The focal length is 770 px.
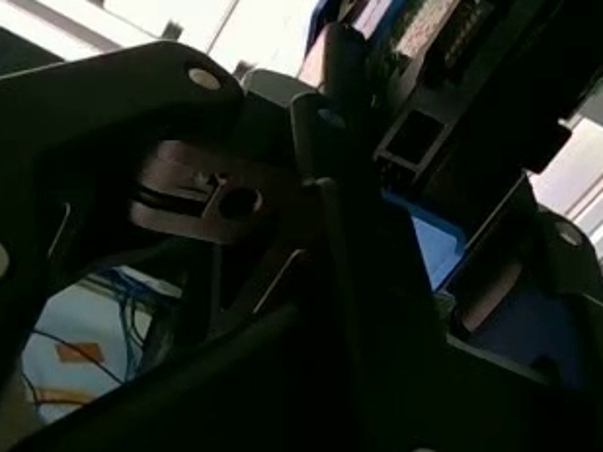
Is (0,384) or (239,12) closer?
(0,384)

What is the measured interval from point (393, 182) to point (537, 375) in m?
0.044

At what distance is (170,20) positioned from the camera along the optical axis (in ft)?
1.249

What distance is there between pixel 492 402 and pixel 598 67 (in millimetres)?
57

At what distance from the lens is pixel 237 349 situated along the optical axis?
3.14 inches

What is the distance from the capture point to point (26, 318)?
2.84 inches

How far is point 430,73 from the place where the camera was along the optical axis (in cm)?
11.9

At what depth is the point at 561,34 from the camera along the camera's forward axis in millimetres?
112

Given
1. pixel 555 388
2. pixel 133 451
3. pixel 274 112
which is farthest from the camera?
pixel 274 112

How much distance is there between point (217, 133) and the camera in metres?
0.112

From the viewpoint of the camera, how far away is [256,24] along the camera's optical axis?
378 millimetres

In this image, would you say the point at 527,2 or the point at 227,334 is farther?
the point at 527,2

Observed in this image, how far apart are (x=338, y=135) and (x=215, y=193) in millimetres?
20

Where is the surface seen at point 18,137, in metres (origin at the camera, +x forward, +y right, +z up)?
(0.087, -0.031, 0.010)

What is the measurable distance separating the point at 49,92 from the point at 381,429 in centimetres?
5.7

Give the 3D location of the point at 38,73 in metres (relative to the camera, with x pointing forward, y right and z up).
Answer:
(0.098, -0.033, 0.019)

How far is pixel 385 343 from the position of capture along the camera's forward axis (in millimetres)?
80

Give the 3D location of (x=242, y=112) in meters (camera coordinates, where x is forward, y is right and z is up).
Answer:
(0.116, -0.009, 0.017)

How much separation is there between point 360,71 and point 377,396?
83 millimetres

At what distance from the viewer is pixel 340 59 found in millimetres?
143

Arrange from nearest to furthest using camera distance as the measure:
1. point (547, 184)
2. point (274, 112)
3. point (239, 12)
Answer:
point (274, 112) < point (239, 12) < point (547, 184)

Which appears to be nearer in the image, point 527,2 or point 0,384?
point 0,384

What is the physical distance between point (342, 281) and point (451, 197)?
5.1 cm
